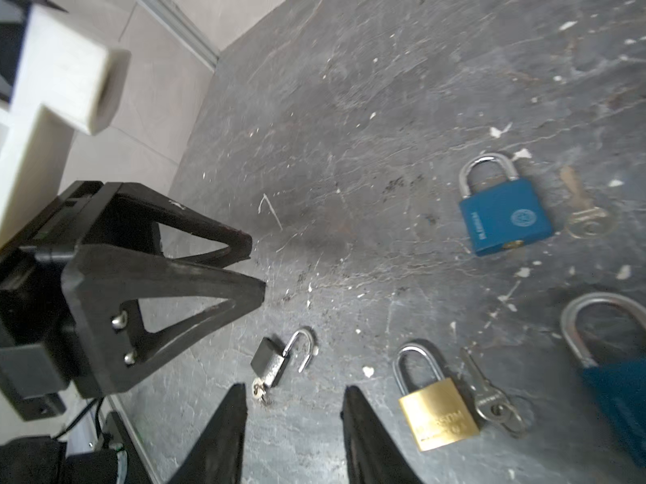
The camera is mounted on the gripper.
From the camera's viewpoint, is the padlock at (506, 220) to the left of the gripper? (Y/N)
N
Which sideways direction should the gripper take to line up with the lock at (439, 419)?
right
To reach the padlock in this image, which way should the lock go vertically?
up
fingertips past the padlock after moving the gripper 18 cm forward? (Y/N)
Y
